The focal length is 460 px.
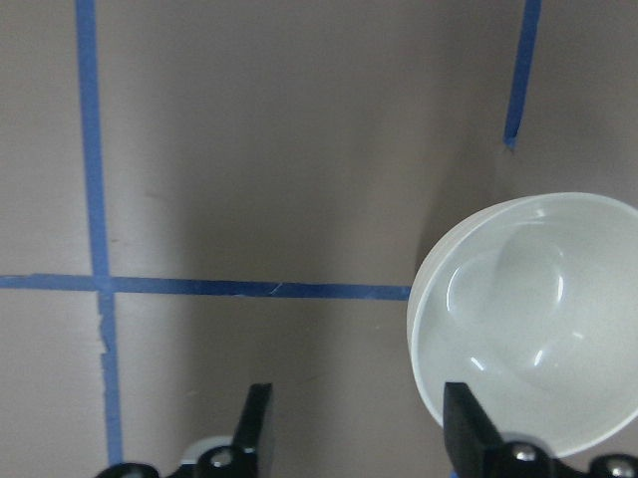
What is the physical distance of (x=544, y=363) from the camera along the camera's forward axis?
0.309m

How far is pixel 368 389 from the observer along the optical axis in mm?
316

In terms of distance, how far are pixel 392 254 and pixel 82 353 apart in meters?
0.205

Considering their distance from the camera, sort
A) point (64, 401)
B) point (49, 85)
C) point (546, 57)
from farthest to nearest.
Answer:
point (64, 401) → point (546, 57) → point (49, 85)

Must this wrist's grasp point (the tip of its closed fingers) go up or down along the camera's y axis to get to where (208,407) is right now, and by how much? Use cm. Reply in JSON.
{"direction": "down", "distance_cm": 5.4}

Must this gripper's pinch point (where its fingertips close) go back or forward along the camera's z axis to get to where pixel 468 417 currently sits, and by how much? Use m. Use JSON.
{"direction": "back", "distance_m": 0.032}

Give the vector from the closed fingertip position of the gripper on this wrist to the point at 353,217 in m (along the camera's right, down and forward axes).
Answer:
(0.007, -0.072, 0.125)

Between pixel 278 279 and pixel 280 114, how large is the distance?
10.0cm

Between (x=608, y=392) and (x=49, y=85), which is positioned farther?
(x=608, y=392)

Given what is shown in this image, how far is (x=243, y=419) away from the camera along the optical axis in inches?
5.14

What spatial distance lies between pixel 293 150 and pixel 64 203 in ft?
0.447

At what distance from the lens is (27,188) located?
0.865ft

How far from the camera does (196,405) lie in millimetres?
307

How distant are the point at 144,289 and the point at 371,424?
179 mm

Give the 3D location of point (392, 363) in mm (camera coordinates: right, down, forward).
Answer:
(48, 83, 313)

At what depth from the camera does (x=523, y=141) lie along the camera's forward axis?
28.4 cm

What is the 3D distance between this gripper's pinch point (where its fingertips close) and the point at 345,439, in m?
0.183

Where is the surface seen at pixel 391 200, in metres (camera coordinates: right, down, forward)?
(0.043, -0.025, 0.285)

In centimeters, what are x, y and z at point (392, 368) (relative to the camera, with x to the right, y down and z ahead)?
(4.8, 8.7, 31.4)

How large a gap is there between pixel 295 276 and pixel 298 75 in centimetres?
12.0

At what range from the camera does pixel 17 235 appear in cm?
27.0

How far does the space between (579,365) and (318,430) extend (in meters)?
0.176

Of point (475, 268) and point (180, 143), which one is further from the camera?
point (475, 268)

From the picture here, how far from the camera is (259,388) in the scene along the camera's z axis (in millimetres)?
304

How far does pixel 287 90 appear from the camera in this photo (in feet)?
0.865

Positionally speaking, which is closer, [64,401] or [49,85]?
[49,85]

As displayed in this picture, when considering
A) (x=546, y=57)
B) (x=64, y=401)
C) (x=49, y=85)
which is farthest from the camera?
(x=64, y=401)
